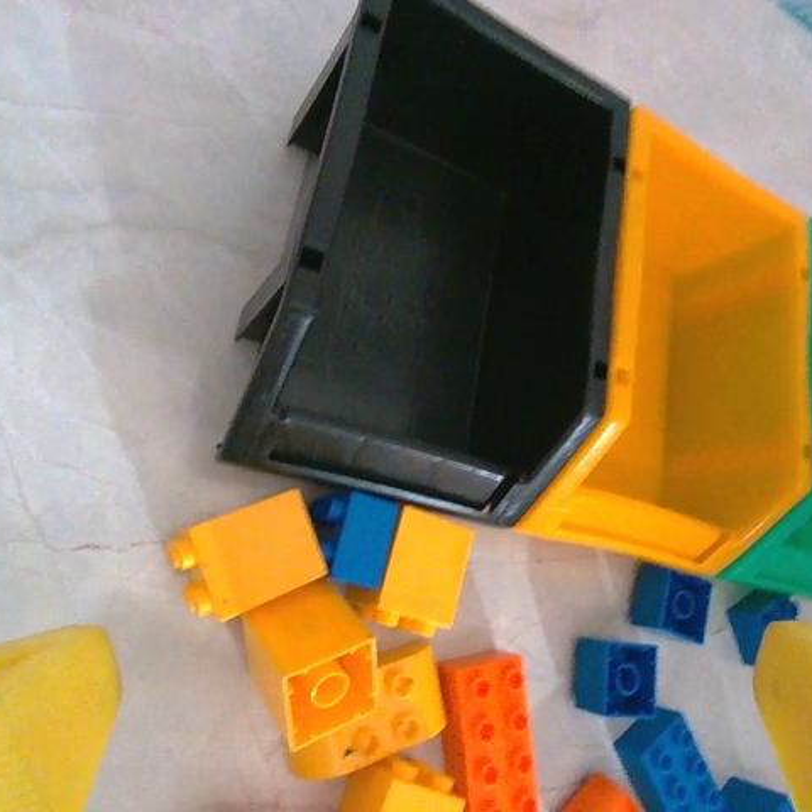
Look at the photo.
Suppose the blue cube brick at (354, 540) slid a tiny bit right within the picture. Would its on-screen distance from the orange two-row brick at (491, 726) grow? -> no
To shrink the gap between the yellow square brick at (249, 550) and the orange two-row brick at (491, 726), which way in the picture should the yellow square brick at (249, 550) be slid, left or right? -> right
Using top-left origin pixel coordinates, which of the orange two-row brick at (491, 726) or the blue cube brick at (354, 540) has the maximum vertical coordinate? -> the orange two-row brick
